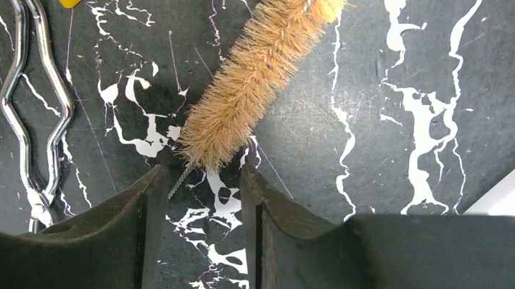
Measured against the claw, the thin metal tweezers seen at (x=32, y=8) lie left.
Along the camera's viewing axis, the thin metal tweezers are 0.129 meters out.
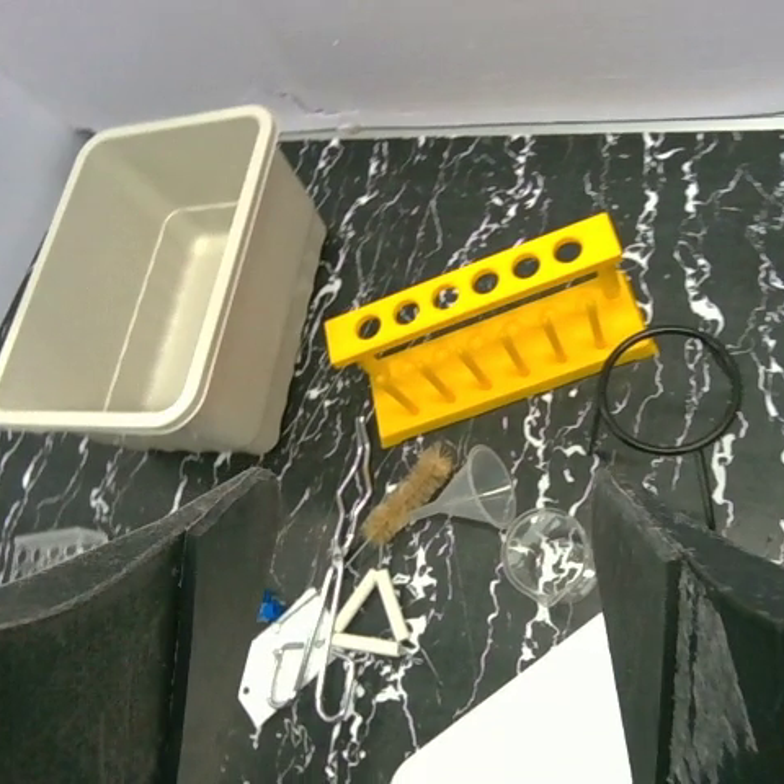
Measured against the claw, the yellow rack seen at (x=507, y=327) lies right.
Along the camera's viewing axis, the yellow rack is 0.540 meters out.
